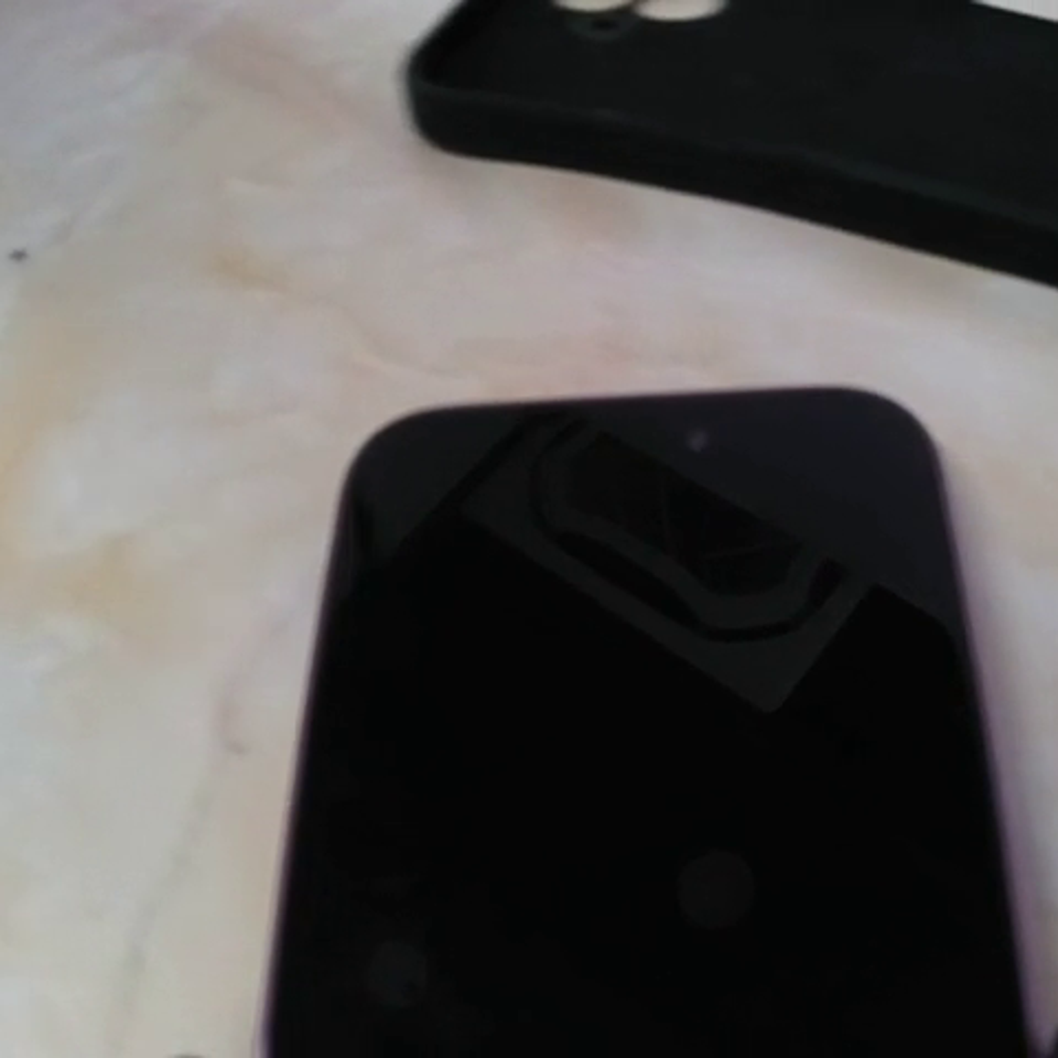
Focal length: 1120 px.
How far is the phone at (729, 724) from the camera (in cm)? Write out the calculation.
Physical size: about 7.1 cm
Edge pixels: (307, 724), (981, 724)
Size in the image = 981 - 307 = 674 px
Depth = focal length * physical size / size in the image = 1120 * 7.1 / 674 = 11.8 cm
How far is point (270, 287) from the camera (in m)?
0.17
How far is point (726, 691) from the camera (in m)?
0.12
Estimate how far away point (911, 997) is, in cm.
9.6
